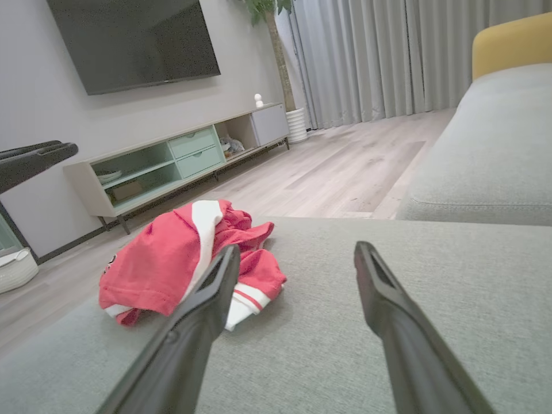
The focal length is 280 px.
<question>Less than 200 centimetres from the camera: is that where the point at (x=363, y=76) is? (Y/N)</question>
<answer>N</answer>
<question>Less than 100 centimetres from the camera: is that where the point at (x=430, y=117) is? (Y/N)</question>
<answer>N</answer>
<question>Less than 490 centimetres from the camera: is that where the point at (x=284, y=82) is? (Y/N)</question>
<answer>Y</answer>
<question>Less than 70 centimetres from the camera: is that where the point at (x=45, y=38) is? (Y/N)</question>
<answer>N</answer>
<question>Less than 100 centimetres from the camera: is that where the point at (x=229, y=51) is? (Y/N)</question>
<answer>N</answer>
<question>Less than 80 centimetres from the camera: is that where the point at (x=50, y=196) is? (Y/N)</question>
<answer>N</answer>
